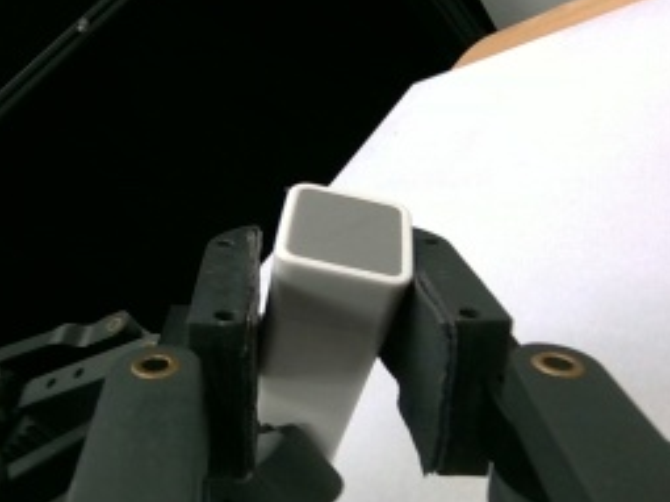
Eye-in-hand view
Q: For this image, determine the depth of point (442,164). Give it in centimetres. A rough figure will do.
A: 44 cm
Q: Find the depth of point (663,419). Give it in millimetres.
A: 192 mm
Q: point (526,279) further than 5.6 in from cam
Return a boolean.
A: true
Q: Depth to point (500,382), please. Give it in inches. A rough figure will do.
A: 3 in
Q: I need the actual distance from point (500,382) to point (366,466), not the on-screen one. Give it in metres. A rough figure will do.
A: 0.20 m
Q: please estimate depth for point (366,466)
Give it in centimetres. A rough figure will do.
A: 26 cm
